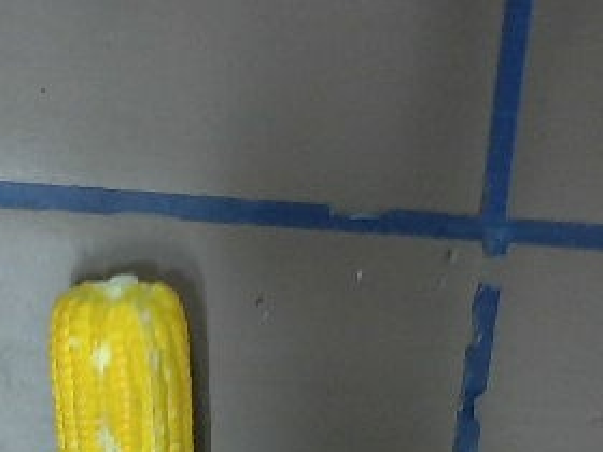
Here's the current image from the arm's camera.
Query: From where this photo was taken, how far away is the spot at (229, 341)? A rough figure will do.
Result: 39 cm
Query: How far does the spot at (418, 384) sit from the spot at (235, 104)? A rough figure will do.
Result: 13 cm
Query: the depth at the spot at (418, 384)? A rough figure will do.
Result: 40 cm
